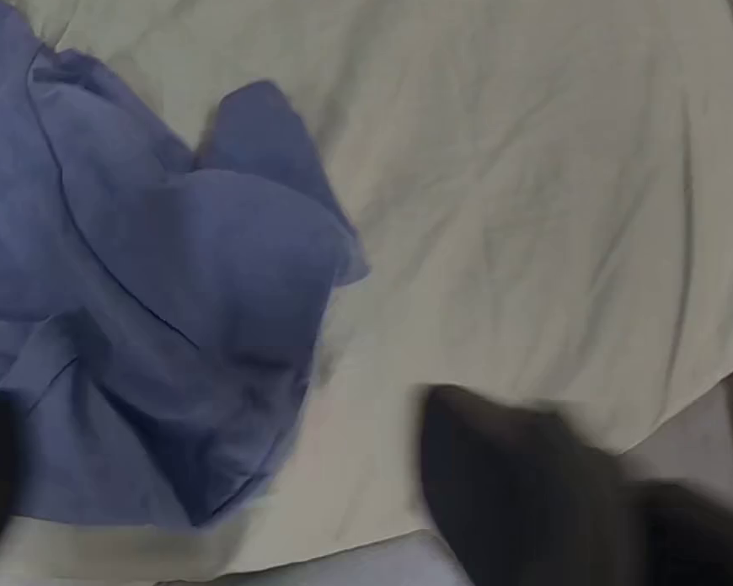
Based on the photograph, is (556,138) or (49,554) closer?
(49,554)

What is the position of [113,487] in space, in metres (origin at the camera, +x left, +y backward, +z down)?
(0.085, -0.152, 0.076)

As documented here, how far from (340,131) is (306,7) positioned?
84 mm

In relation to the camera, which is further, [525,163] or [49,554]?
[525,163]

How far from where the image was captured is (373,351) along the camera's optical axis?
7.39 inches

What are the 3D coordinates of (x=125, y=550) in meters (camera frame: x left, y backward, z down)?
(0.081, -0.154, 0.104)

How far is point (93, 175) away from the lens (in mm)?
175

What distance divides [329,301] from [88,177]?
115 mm

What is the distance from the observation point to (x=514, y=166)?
0.22 m

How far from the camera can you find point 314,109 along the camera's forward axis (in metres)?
0.21

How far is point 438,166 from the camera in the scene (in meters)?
0.21

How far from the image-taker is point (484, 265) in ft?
0.67

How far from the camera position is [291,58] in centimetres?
21.7

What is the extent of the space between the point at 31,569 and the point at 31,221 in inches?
5.97

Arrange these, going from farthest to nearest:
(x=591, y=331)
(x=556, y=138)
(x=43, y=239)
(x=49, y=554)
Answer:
(x=556, y=138) > (x=591, y=331) > (x=43, y=239) > (x=49, y=554)

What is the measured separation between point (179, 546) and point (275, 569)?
0.04 m

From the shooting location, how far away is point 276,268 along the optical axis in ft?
0.57

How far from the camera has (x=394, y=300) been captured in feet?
0.64

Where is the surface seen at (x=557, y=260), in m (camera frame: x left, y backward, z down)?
(-0.086, -0.209, -0.011)

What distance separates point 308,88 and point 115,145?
3.77 inches

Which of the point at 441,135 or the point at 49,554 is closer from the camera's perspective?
the point at 49,554

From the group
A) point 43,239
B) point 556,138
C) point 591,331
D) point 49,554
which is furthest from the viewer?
point 556,138

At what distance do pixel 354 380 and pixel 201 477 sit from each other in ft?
0.22
